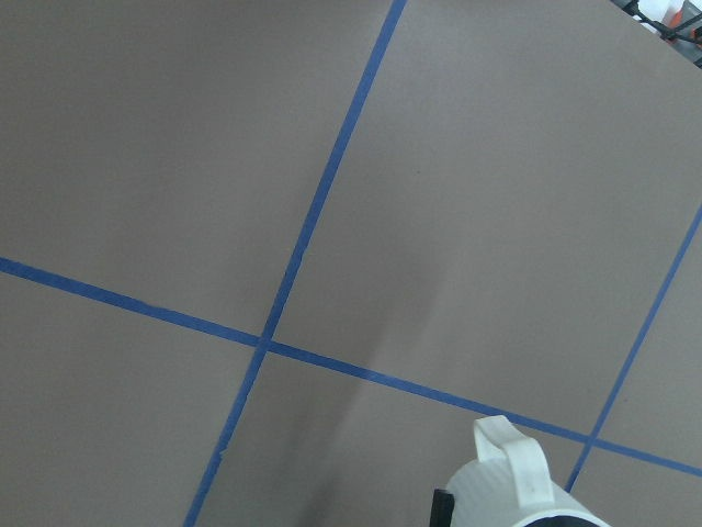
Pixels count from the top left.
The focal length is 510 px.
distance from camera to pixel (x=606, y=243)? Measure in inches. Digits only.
20.5

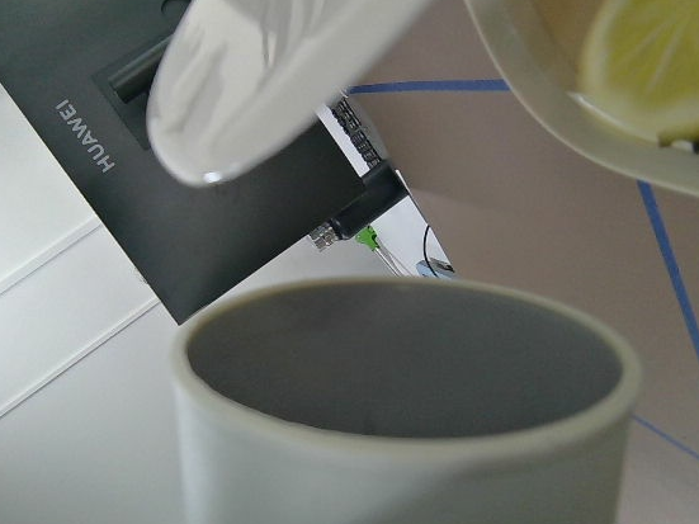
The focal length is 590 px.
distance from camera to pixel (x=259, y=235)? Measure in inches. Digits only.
30.8

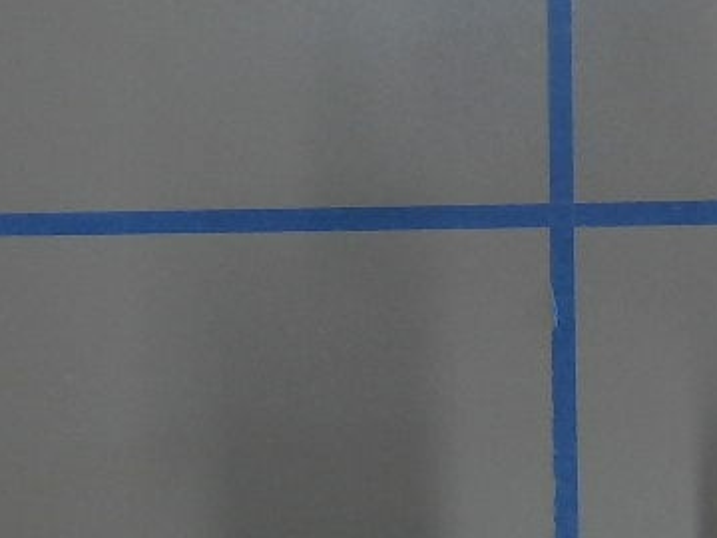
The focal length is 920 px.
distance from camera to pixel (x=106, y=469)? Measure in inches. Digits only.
15.7

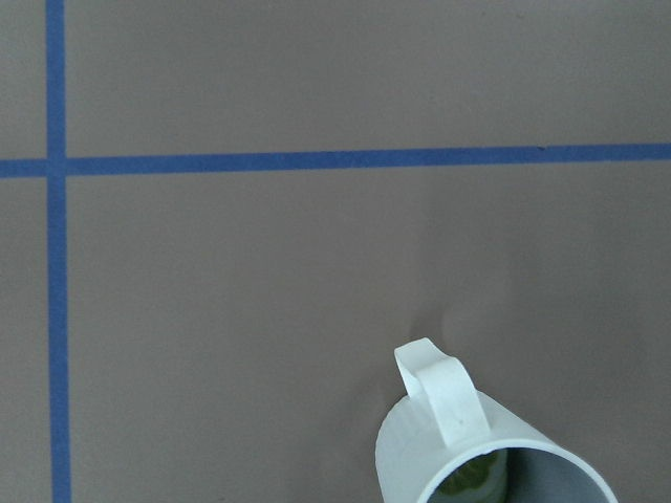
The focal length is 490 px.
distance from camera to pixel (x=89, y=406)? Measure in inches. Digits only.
10.2

